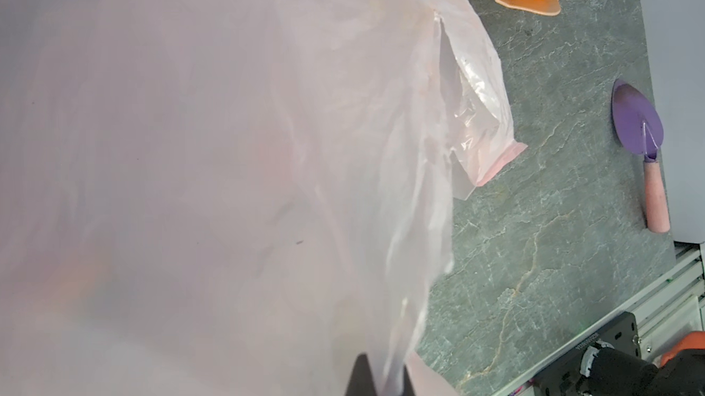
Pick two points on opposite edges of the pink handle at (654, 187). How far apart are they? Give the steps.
Real size ≈ 9.9 cm
Edge pixels: (652, 161), (659, 232)
Size in pixels = √((659 - 652)² + (232 - 161)²) = 71 px
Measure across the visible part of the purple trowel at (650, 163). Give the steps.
Real size ≈ 20.4 cm
Edge pixels: (623, 81), (669, 220)
Size in pixels = √((669 - 623)² + (220 - 81)²) = 146 px
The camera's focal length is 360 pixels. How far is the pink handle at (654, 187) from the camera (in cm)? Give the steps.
Distance = focal length × real size / size in pixels = 360 × 9.9 / 71 = 50.2 cm
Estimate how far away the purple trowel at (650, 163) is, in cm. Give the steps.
Distance = focal length × real size / size in pixels = 360 × 20.4 / 146 = 50.3 cm
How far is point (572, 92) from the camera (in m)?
0.47
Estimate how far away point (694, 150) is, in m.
0.56
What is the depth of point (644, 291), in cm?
52.6
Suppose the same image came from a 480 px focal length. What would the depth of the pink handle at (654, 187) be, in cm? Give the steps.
Distance = focal length × real size / size in pixels = 480 × 9.9 / 71 = 66.9 cm
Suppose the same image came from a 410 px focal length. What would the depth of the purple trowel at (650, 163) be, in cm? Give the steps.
Distance = focal length × real size / size in pixels = 410 × 20.4 / 146 = 57.3 cm
